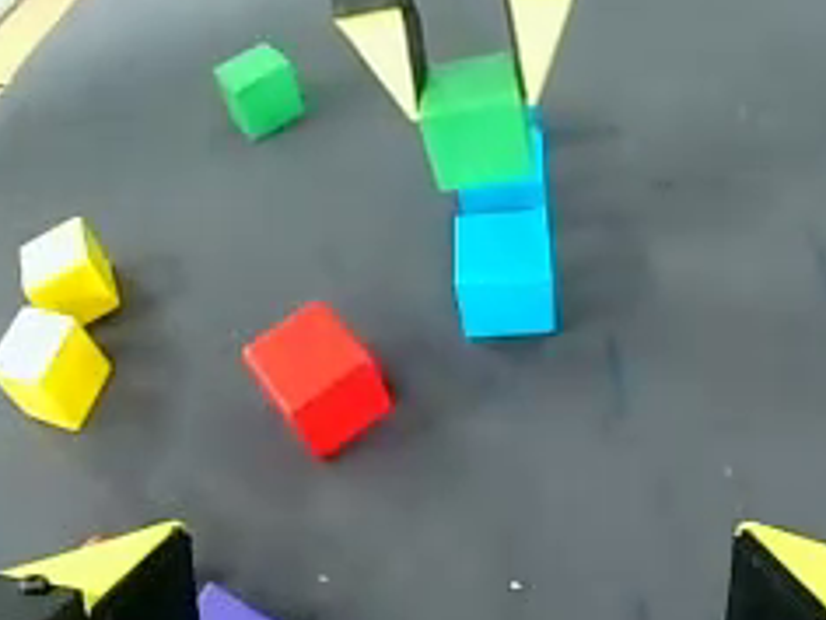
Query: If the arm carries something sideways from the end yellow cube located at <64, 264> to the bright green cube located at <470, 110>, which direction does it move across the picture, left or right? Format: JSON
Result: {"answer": "right"}
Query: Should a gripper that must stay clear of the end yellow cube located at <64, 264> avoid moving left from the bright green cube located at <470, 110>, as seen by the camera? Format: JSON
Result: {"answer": "yes"}
